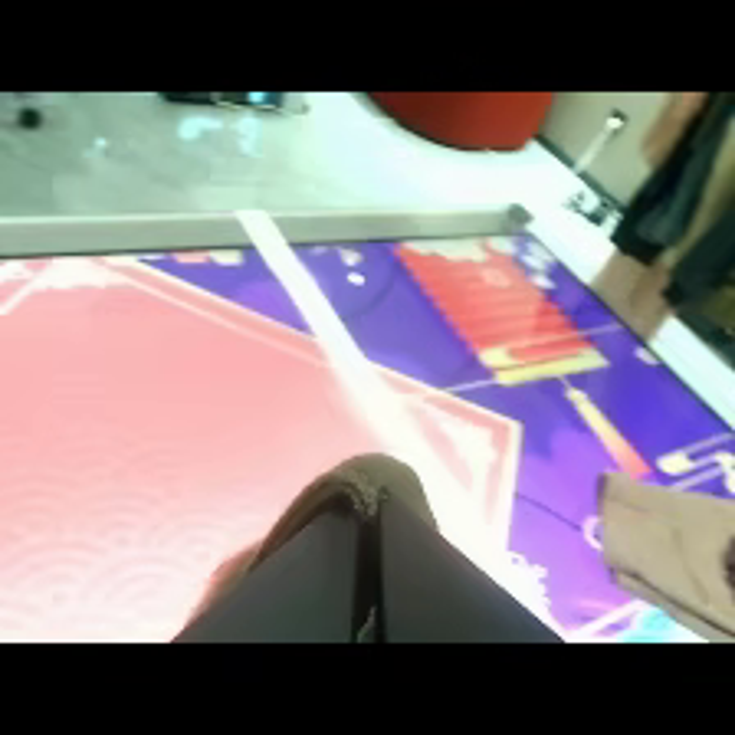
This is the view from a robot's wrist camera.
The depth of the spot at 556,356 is 109.3 cm.
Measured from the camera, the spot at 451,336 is 105.7 cm away.
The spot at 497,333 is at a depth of 109.5 cm.
